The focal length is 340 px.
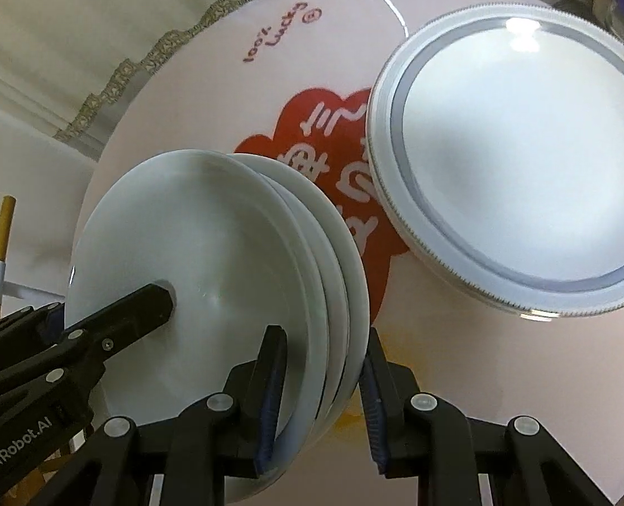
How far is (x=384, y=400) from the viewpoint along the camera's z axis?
7.8 cm

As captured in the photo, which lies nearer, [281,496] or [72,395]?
[72,395]

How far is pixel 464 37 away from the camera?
0.542 ft

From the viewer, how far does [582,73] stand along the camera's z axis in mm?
134

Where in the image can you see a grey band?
[400, 151]

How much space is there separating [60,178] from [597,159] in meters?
1.639

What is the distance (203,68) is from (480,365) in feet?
1.167

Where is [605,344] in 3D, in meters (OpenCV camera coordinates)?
(0.152, 0.049, 0.125)

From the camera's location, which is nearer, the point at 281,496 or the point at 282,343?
the point at 282,343

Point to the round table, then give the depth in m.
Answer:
[492,384], 0.149 m

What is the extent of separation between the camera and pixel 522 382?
14.3 centimetres

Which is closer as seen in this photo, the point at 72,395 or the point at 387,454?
the point at 387,454

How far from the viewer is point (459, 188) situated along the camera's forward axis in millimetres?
166

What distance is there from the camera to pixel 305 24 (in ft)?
0.865

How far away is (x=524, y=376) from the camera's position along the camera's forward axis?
0.143 meters

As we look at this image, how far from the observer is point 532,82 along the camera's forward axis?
0.506 feet

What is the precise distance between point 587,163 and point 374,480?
0.211 meters

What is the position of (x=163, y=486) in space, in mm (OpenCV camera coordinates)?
(-28, 44, 49)

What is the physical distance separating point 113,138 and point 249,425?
413 mm
